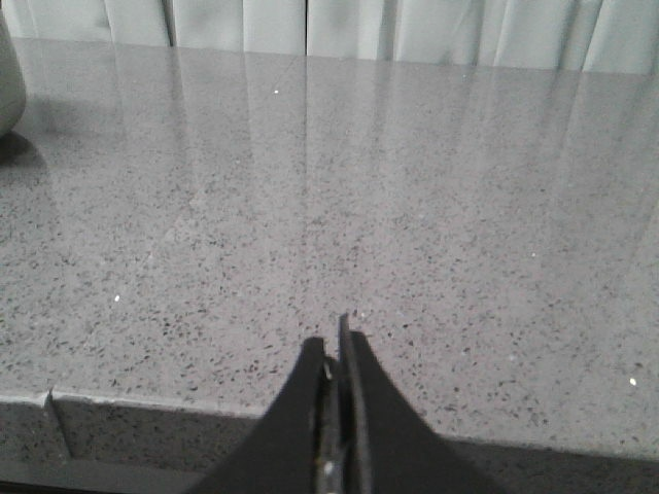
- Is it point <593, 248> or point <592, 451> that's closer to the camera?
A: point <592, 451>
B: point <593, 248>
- A
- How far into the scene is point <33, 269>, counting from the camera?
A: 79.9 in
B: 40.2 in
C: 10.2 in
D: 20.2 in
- C
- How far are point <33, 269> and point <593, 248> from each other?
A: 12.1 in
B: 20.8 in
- A
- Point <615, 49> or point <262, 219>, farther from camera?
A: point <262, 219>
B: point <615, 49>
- B
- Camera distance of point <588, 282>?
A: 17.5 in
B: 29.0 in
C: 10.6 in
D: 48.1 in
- C
